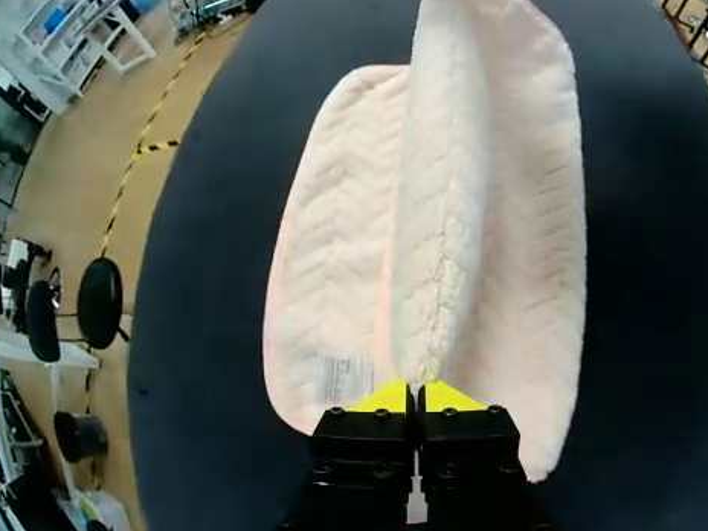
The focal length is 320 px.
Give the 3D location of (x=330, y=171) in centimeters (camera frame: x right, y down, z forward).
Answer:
(-2.0, -7.2, 24.5)

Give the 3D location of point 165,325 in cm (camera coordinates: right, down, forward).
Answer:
(-17.6, 5.5, 25.9)

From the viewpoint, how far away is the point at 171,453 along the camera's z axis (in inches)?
8.89

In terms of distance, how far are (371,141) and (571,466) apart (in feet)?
0.963

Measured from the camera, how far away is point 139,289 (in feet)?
0.912

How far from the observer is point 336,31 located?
1.008 ft

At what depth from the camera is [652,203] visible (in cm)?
18.5

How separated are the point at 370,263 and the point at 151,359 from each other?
22.7 centimetres

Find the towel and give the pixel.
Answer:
(429,226)

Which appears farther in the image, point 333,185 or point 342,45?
point 342,45

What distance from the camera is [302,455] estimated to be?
0.207 meters

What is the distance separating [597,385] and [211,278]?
1.024 feet

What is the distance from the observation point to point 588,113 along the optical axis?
0.712ft

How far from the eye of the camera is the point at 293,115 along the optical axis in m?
0.282

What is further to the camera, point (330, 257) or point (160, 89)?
point (160, 89)

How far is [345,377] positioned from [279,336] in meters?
0.055

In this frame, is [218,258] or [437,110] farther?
[218,258]

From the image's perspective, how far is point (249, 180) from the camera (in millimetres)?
273
